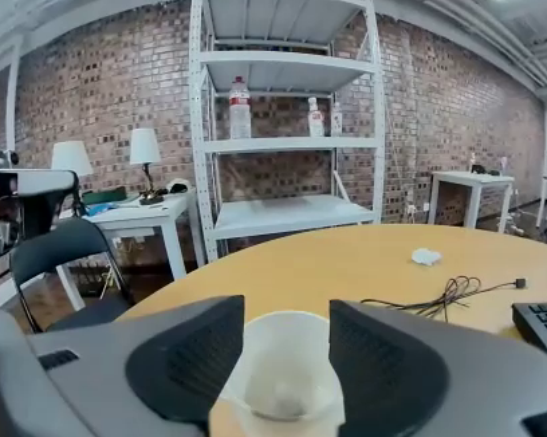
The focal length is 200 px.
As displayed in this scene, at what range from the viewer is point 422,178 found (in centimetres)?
166.1

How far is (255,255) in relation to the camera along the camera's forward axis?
0.435m

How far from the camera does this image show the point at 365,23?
3.872 feet

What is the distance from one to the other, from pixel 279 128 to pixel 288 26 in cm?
70.7

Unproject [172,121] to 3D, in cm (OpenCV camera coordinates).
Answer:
(-76.7, -70.8, 134.6)

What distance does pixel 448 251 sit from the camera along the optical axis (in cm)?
34.4

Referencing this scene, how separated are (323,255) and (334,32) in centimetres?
148.3

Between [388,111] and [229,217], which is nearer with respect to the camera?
[229,217]

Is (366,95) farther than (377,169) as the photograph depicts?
Yes

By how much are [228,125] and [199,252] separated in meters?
0.927

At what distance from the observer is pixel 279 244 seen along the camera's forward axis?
1.581 feet

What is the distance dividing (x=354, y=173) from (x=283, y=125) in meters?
0.710

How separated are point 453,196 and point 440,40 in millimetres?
1717

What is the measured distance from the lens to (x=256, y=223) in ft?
3.267

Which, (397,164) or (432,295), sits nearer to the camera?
(432,295)

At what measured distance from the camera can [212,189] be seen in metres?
1.437

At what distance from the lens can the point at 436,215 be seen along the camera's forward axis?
1.782 metres

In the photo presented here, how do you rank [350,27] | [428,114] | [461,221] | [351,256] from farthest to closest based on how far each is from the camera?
[461,221], [428,114], [350,27], [351,256]

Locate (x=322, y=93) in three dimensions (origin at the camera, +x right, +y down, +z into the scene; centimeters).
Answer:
(35.0, -92.8, 130.7)

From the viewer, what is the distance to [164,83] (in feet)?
4.099

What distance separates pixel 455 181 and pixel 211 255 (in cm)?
203.6

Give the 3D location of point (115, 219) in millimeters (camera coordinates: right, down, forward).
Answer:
(-715, 13, 811)

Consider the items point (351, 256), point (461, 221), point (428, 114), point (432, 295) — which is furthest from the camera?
point (461, 221)
